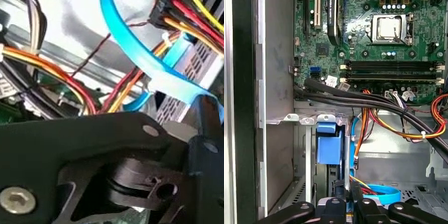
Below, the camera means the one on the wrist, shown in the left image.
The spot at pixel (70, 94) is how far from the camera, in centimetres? 32.3 centimetres
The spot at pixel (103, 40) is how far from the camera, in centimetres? 31.9 centimetres
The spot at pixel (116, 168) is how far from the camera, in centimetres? 10.7 centimetres
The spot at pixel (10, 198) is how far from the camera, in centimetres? 7.3 centimetres
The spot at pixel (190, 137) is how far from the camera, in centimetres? 12.6 centimetres
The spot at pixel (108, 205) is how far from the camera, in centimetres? 10.8 centimetres
